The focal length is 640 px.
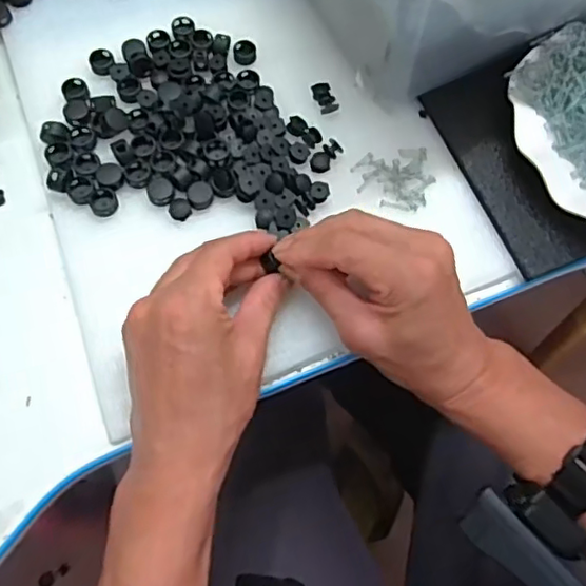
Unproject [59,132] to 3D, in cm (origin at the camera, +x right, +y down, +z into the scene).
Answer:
(-15.2, -10.6, 41.5)

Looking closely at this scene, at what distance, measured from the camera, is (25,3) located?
0.455 m

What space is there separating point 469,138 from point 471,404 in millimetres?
187

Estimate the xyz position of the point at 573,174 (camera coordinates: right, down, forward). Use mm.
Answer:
(191, -81, 418)

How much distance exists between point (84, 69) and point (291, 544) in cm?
35.9

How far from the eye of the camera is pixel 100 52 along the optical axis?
1.449ft

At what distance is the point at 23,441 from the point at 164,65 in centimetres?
25.4

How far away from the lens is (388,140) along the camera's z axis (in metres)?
0.438

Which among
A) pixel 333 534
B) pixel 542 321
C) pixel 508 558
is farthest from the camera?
pixel 542 321

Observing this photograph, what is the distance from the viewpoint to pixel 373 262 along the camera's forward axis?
33.1 cm

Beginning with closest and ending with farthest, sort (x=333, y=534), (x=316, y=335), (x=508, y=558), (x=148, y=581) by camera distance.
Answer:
(x=148, y=581) → (x=508, y=558) → (x=316, y=335) → (x=333, y=534)

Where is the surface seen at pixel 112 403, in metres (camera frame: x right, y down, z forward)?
(-0.101, 0.059, 0.384)

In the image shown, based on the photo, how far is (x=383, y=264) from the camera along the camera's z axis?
0.329m

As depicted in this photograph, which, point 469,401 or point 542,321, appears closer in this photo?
point 469,401

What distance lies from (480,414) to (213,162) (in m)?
0.220

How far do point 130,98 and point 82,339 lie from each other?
6.49 inches

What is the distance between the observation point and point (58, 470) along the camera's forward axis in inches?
14.75

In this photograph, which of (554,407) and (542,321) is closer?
(554,407)

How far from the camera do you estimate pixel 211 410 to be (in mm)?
329

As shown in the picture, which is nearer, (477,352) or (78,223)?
(477,352)

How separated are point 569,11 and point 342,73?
0.584 feet

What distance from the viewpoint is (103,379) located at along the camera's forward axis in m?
0.387

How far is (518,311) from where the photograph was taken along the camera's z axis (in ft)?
3.657
